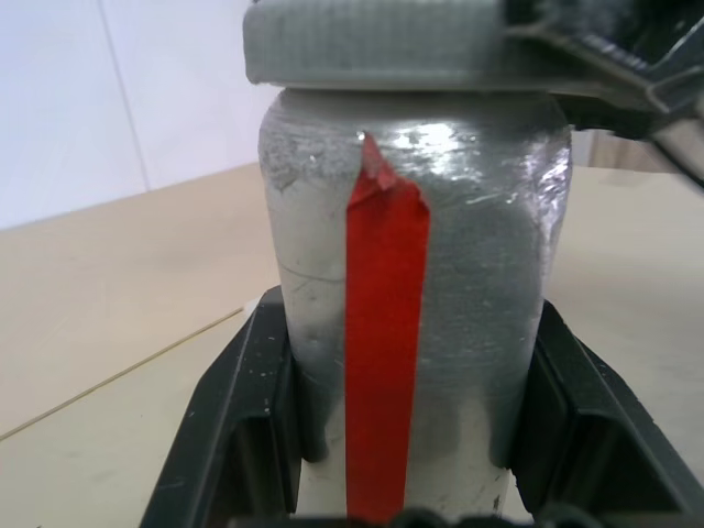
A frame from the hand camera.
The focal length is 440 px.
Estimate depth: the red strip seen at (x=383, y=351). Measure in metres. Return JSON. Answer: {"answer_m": 0.057}
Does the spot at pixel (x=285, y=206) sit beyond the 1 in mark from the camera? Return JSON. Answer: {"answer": true}
